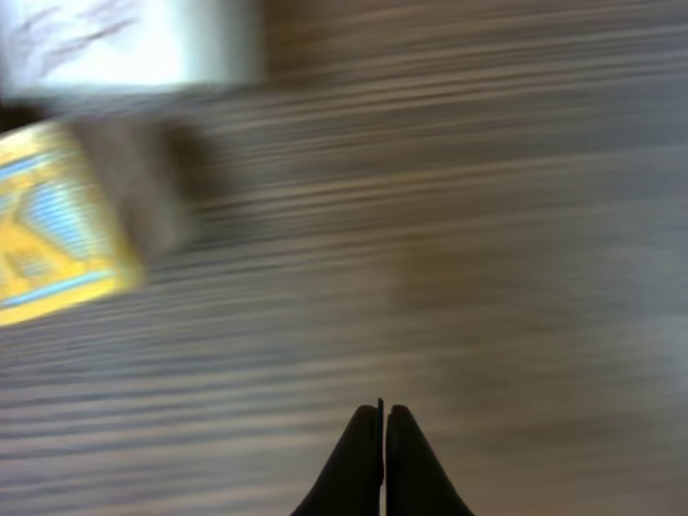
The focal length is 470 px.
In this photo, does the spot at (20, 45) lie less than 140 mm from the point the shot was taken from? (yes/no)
Yes.
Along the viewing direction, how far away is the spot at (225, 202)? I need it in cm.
11.1 cm.
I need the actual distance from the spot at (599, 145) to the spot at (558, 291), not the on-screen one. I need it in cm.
3.7 cm.
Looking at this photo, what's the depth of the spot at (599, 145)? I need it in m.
0.102 m.
